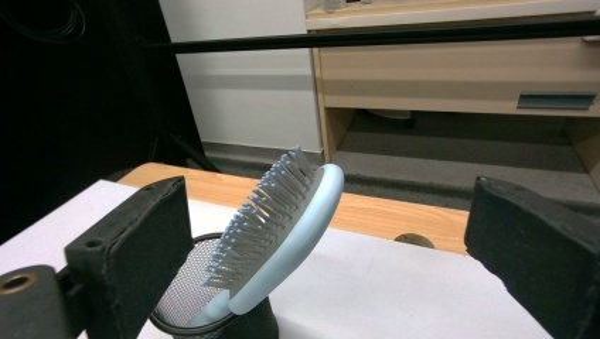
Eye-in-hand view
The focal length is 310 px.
Compute the depth of the brush located at <283, 226> in camera coordinates.
A) 10.1 cm
B) 20.8 cm
C) 14.5 cm
Answer: C
I'd like to know which is nearer the camera: the cup located at <187, 293> or point <62, 246>.
A) the cup located at <187, 293>
B) point <62, 246>
Answer: A
Is point <473, 262> more distant from the camera than 24 cm?
A) No
B) Yes
Answer: B
Has point <139, 136> got more than 400 cm of space between it and the camera?
A) No
B) Yes
Answer: A
Tell me the distance from the viewpoint to point <582, 61>.
A) 45.6 cm
B) 100.2 cm
C) 67.6 cm
Answer: B
For my depth test, please say which of point <432, 119> and point <409, 47> is the farther object.
A) point <432, 119>
B) point <409, 47>
Answer: A
what depth is point <296, 30> at
A) 58.3 cm
B) 26.8 cm
C) 126.7 cm
Answer: C
Quick check: how far is the cup located at <187, 293> from the brush located at <283, 226>?
A) 14.8 cm
B) 9.2 cm
Answer: A
